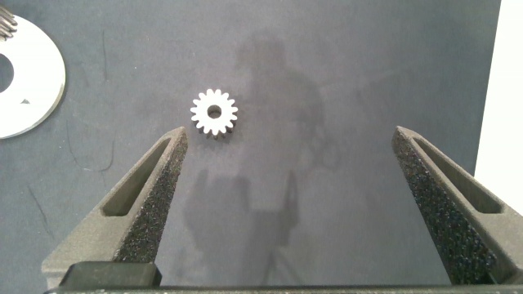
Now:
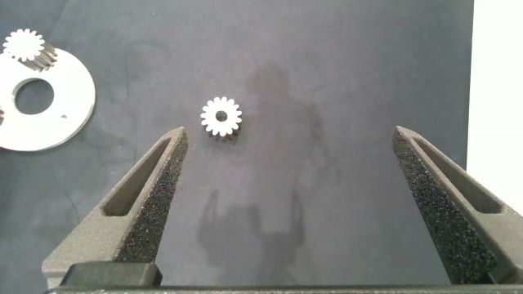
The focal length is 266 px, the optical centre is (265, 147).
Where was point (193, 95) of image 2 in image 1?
[182, 83]
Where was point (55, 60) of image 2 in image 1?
[14, 29]
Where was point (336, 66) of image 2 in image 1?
[346, 59]
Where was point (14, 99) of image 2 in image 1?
out of view
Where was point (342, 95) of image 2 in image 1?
[351, 93]
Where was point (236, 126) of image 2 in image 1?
[231, 125]
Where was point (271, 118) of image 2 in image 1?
[271, 114]
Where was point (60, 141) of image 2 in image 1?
[21, 130]
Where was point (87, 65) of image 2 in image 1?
[54, 39]
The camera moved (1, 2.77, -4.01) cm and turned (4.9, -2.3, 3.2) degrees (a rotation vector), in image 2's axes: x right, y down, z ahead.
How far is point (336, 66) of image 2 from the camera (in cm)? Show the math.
Same point in image 1: (346, 59)
Lens distortion: small
With the camera's turn undone = (346, 59) rotated by (-4.9, 2.3, -3.2) degrees = (351, 78)
Parallax in x = 351 - 336 = 15 px
Pixels from centre = 351 - 265 = 86 px
Depth = (focal length * move right - pixels from centre * move ahead) / parallax = (266 * 1 - 86 * (-4.01)) / 15 = (266 - (-344.86)) / 15 = 610.86 / 15 = 40.7 cm
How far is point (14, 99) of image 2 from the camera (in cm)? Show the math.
Same point in image 1: out of view, so can't triangulate
Depth by eye: about 33.7 cm
